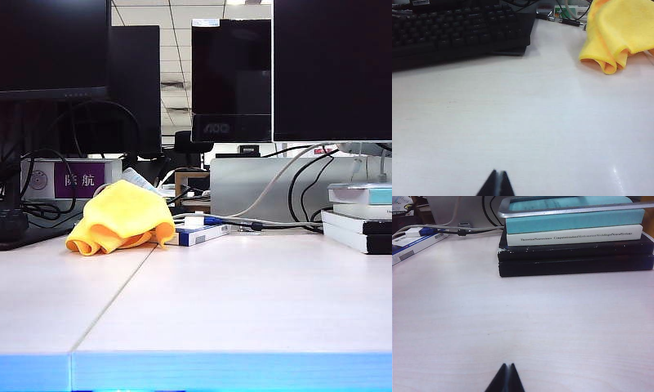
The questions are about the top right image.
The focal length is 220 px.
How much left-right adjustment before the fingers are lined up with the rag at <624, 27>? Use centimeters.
To be in line with the rag at <624, 27>, the fingertips should slide 18.3 cm to the right.
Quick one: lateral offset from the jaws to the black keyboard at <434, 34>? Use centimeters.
The sideways correction needed to align the end effector with the black keyboard at <434, 34> is 14.8 cm to the left.
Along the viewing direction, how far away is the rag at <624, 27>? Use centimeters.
The rag at <624, 27> sits 37.4 cm from the camera.
